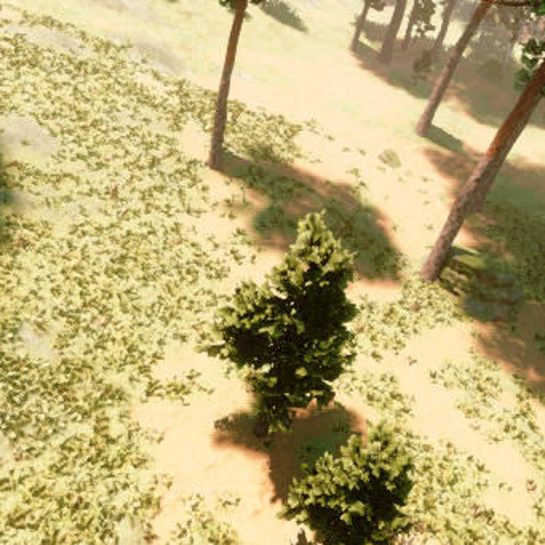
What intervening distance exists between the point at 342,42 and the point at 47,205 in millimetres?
40813

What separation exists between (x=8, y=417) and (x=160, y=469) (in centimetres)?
490

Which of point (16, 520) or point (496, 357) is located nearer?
point (16, 520)

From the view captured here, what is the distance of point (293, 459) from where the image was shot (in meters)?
17.9

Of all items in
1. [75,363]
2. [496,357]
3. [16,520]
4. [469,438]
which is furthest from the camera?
[496,357]

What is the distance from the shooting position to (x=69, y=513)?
14.9 metres

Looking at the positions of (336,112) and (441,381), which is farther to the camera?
(336,112)

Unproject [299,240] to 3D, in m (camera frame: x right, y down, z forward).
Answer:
(0.74, -0.86, 13.24)

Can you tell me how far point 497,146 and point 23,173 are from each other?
22.0 m

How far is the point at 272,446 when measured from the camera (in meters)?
18.1

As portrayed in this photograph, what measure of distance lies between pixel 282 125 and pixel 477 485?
26.2 m

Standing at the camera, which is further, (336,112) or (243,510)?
(336,112)

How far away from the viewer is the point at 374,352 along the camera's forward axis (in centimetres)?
2313

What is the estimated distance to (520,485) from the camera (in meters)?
19.1

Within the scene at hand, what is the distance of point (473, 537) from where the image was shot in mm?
16744

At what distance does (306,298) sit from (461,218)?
46.4 ft

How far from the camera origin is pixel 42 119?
86.0 ft

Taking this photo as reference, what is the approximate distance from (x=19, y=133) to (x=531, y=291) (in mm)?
28635

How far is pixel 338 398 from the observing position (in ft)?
66.9

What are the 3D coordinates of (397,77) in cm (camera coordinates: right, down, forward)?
(1261, -1963, 5000)

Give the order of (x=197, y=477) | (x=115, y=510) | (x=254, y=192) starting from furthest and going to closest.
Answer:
(x=254, y=192) → (x=197, y=477) → (x=115, y=510)

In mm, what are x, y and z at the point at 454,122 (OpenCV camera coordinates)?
(17023, -14022, 46247)

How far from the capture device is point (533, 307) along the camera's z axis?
28.3 m
